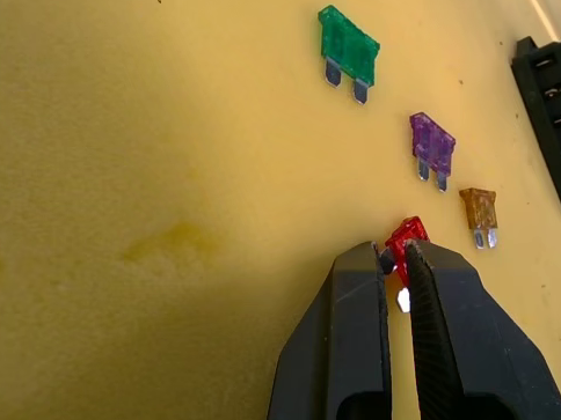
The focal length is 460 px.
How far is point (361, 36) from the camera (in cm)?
12.2
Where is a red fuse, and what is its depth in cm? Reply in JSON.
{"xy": [408, 233], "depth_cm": 11.3}
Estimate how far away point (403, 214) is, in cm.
12.2
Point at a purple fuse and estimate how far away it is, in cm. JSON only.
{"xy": [431, 144], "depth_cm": 13.9}
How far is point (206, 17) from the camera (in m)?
0.090
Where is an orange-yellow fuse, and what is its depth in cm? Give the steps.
Pixel: (476, 208)
Edge pixels: (477, 189), (482, 248)
Size in the image = √((482 − 477)² + (248 − 189)²) = 59 px
Real size ≈ 2.0 cm
Distance = focal length × real size / size in the image = 460 × 2.0 / 59 = 15.6 cm
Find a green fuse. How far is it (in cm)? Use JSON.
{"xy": [348, 48], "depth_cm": 11.8}
